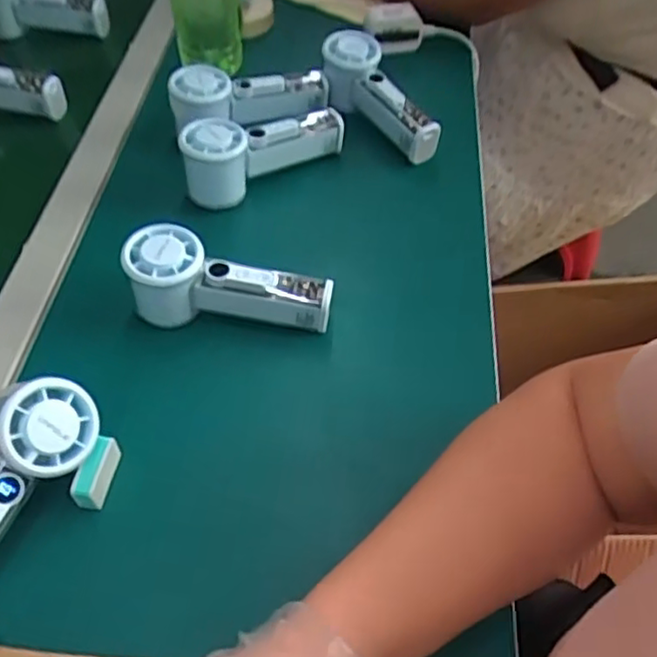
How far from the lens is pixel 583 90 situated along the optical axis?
83.5 centimetres

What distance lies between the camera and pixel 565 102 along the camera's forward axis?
33.11 inches

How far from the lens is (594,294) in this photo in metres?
0.959

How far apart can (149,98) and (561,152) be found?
1.735 feet

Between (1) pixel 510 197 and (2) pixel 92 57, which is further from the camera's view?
(1) pixel 510 197

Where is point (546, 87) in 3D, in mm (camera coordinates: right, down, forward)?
(281, -310, 846)

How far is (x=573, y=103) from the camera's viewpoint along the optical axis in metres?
0.839

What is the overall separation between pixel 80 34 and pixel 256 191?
357 mm

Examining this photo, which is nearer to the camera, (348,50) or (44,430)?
(44,430)

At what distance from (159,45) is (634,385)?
1.873 feet

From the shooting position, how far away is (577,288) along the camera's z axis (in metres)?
0.953

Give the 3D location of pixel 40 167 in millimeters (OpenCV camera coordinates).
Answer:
(-312, -174, 711)

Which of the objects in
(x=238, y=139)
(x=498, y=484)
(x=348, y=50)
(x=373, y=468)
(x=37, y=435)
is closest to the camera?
(x=498, y=484)

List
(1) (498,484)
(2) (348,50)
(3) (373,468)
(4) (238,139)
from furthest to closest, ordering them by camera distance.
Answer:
(3) (373,468)
(2) (348,50)
(4) (238,139)
(1) (498,484)

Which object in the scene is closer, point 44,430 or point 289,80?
point 44,430

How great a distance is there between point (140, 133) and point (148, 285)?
216 millimetres

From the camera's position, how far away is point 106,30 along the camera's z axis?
759mm

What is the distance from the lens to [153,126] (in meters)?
0.612

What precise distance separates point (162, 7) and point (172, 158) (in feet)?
0.512

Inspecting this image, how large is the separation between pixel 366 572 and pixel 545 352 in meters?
0.733

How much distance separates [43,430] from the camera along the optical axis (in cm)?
38.0

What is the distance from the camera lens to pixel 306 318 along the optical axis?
48.3 cm

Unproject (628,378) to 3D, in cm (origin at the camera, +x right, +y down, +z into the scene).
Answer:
(15.7, 2.6, 34.3)
